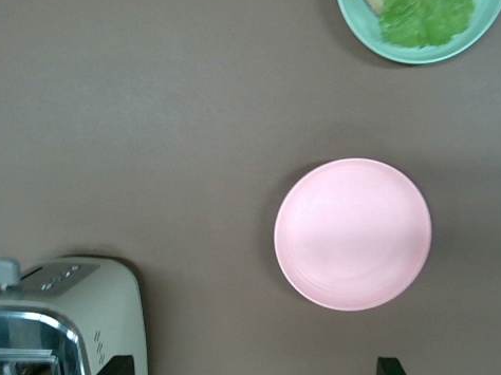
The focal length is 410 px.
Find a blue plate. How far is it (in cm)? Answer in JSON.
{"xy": [360, 19], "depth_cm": 47.4}
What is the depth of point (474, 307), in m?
0.567
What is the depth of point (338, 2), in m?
0.464
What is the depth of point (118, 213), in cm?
53.6
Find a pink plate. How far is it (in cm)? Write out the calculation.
Pixel: (352, 238)
Edge pixels: (275, 234), (430, 234)
Size in the image = 430 - 275 = 155 px
Real size ≈ 20.1 cm
Depth = focal length * real size / size in the image = 410 * 20.1 / 155 = 53.2 cm
